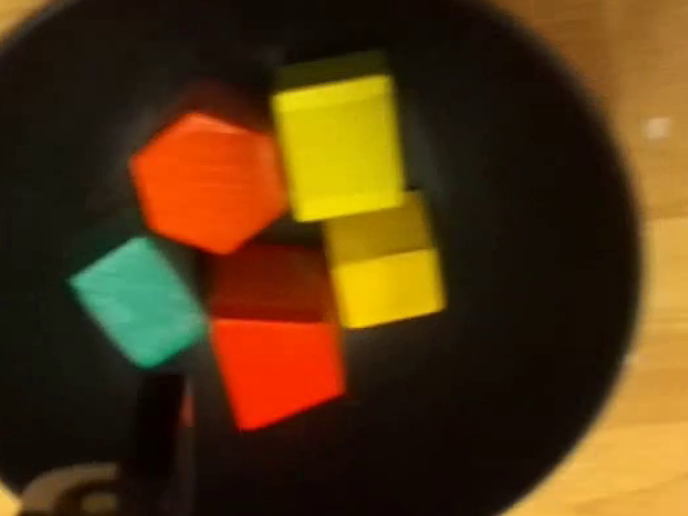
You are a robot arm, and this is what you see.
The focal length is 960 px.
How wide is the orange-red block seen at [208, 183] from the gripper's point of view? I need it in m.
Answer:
0.040 m
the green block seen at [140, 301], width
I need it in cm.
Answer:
2.7 cm
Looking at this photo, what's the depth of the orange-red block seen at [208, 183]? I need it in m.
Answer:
0.243 m
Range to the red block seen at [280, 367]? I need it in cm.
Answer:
25.5 cm
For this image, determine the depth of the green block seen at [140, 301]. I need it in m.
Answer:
0.256 m
